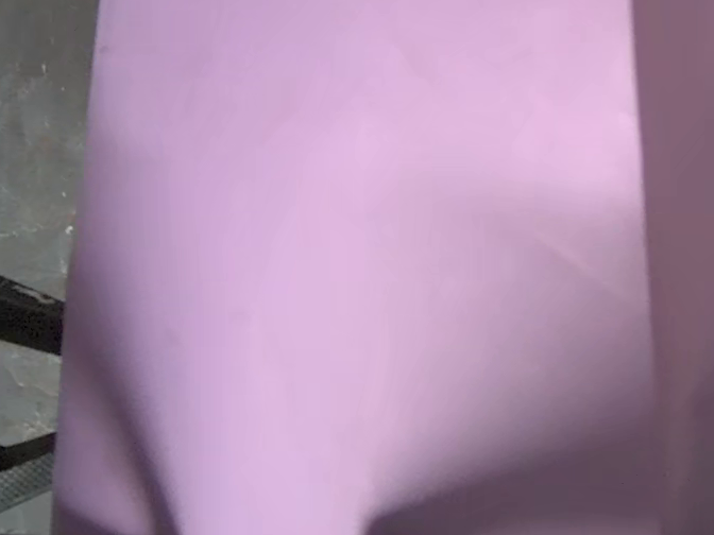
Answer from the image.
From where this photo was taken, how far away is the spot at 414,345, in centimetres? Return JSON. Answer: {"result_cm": 8.5}
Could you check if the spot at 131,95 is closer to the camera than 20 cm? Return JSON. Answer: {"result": true}
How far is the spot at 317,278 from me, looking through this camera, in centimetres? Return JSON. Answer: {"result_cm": 9.8}
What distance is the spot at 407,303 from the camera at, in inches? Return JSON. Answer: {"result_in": 3.3}
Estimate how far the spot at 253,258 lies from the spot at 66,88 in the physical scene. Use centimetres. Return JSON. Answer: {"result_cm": 26.1}
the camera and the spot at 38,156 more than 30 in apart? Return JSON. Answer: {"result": false}
